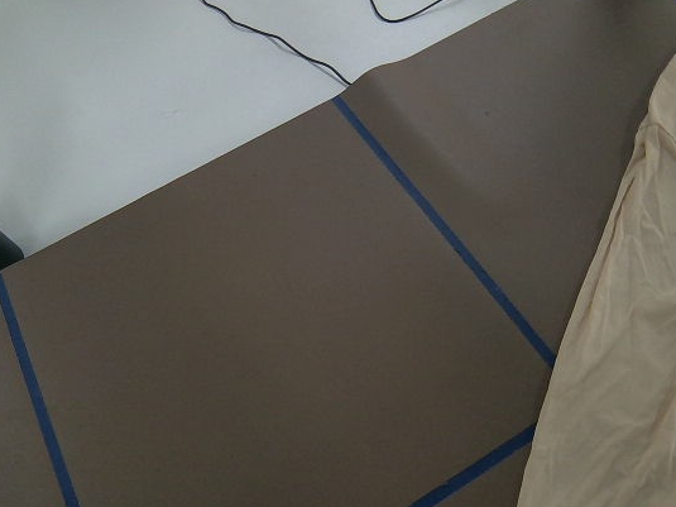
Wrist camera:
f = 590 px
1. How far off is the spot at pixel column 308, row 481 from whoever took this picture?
About 0.47 m from the camera.
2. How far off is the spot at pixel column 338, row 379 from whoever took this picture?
About 0.50 m from the camera.
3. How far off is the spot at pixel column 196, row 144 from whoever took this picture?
About 0.78 m from the camera.
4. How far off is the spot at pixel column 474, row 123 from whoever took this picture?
About 0.62 m from the camera.
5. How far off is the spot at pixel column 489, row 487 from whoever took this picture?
About 0.45 m from the camera.
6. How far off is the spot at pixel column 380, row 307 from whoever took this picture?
About 0.53 m from the camera.
